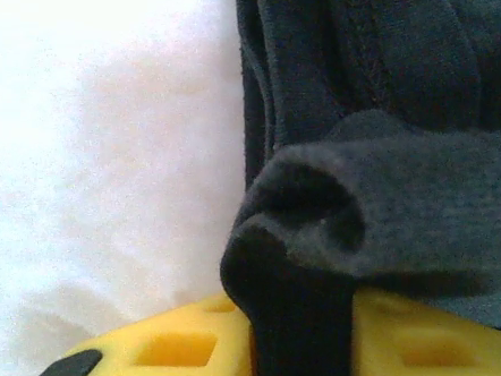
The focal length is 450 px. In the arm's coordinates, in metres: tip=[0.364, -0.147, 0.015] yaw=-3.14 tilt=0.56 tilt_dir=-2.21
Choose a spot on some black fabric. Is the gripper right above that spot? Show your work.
Black fabric: at (458, 32)
Where the gripper would land: (306, 305)
Error right in the picture ≈ 0.024 m
Error up in the picture ≈ 0.056 m
Picture right, in the arm's axes = (cos(yaw), sin(yaw)) = (cos(-3.14), sin(-3.14)) = (-1.000, -0.002)
Picture up, in the arm's axes = (-sin(yaw), cos(yaw)) = (0.002, -1.000)
Move = error right × picture right + error up × picture up = 0.024 × (-1.000, -0.002) + 0.056 × (0.002, -1.000) = (-0.024, -0.056) m
Target = tip + move = (0.364, -0.147) + (-0.024, -0.056) = (0.340, -0.203) m
Length of the move = √((-0.024)² + (-0.056)²) = 0.061 m
Lined up (within 0.02 m)? 0.061 ≥ 0.02, so no
